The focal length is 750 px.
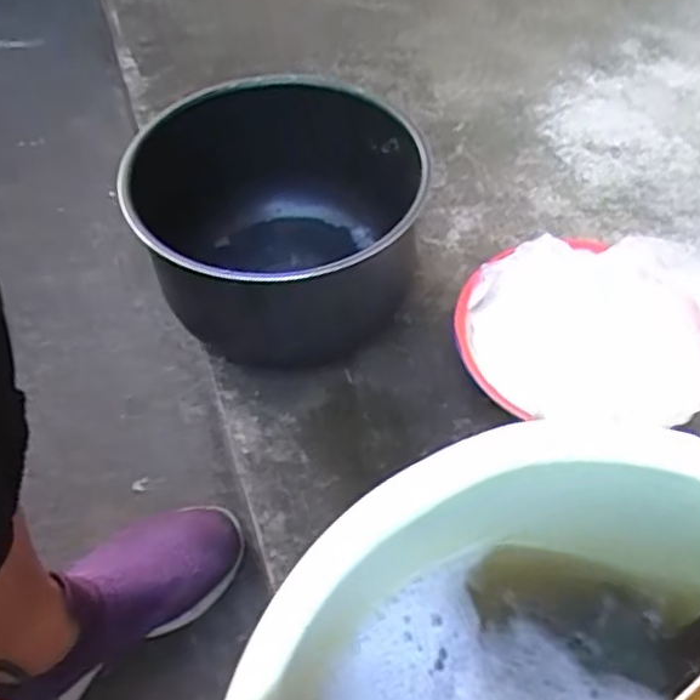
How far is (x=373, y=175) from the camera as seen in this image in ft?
2.256

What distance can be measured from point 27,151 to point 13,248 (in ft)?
0.727

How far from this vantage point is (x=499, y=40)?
0.974 meters

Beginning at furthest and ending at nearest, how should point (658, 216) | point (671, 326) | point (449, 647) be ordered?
1. point (658, 216)
2. point (671, 326)
3. point (449, 647)

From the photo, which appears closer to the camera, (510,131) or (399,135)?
(399,135)

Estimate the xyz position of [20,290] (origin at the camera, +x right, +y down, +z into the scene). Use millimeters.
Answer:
(-385, -69, 876)

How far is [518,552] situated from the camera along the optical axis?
43.7 centimetres

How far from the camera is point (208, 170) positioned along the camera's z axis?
0.687 metres

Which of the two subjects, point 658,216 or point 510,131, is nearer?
point 658,216

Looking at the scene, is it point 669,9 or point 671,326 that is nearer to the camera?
point 671,326

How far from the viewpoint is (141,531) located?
648 mm

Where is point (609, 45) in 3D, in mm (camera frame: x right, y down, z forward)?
(331, -388, 955)

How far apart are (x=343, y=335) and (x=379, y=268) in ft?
0.218

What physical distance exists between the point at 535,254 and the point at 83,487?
479mm

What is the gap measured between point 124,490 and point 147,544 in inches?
4.13

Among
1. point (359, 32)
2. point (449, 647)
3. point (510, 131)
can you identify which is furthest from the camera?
point (359, 32)

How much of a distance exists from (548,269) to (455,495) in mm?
226

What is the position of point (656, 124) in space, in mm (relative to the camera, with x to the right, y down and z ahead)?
(344, -253, 839)

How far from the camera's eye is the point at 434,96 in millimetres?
889

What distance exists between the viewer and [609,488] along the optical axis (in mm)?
405

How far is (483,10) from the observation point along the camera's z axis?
3.314 feet

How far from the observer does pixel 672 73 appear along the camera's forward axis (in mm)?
912

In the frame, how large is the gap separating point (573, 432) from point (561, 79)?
0.641m
